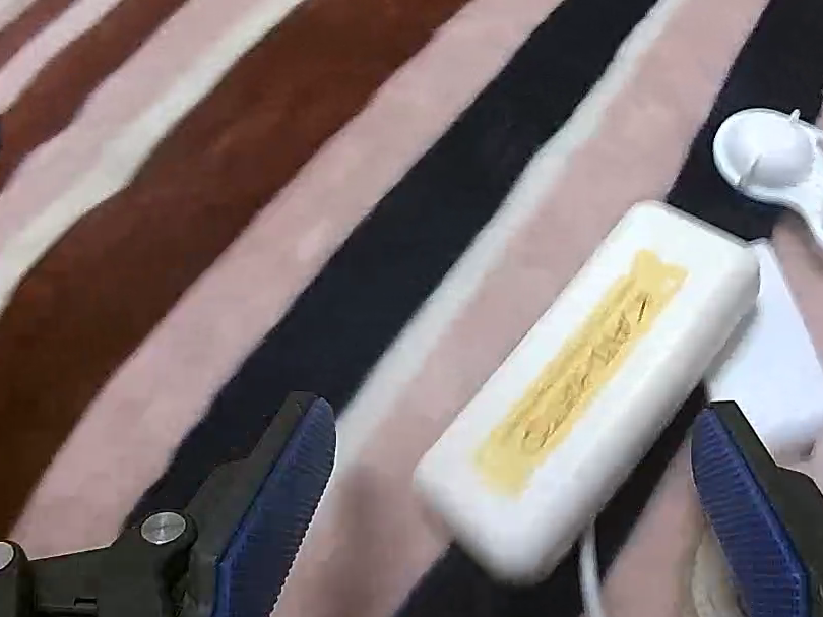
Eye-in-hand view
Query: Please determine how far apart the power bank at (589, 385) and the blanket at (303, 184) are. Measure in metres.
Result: The distance is about 0.114 m.
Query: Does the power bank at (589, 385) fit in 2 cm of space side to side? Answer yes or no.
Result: No
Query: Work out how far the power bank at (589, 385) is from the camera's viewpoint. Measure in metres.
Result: Estimated at 0.120 m.
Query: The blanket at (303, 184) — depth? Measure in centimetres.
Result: Somewhere near 18.8 cm.
